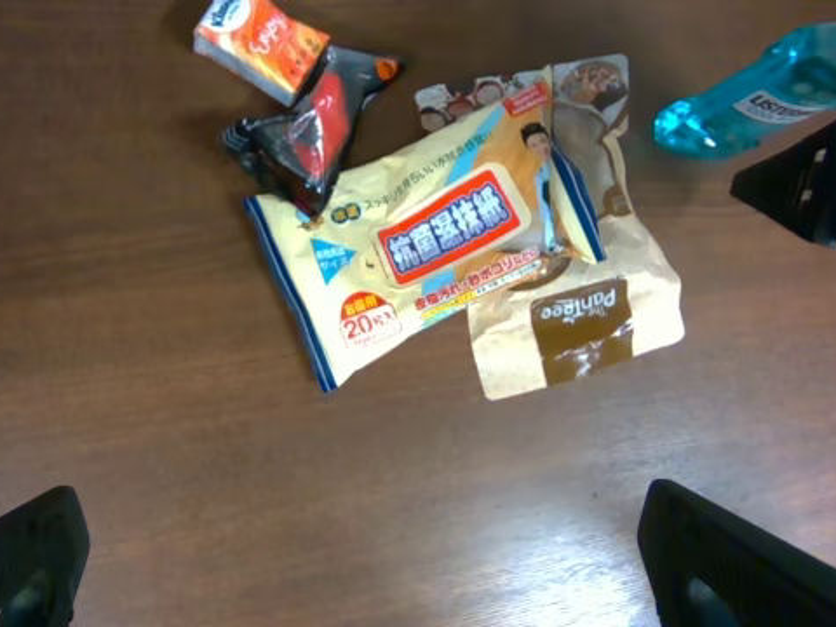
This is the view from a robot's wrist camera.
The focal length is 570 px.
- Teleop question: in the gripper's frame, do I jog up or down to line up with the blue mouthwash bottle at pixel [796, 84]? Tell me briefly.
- It's up.
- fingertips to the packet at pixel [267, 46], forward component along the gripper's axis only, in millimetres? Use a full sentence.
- The gripper's remaining advance to be level with the packet at pixel [267, 46] is 326 mm.
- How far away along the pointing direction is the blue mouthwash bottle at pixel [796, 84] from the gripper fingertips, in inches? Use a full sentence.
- Along where the gripper points, the separation between its tips and the blue mouthwash bottle at pixel [796, 84] is 11.8 in.
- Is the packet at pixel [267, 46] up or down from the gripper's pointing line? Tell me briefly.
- You'd move up.
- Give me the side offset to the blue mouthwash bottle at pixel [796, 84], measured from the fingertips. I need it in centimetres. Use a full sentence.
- Relative to the jaws, the side-to-side position of the blue mouthwash bottle at pixel [796, 84] is 26.3 cm to the right.
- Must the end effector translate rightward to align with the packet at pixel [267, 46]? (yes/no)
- No.
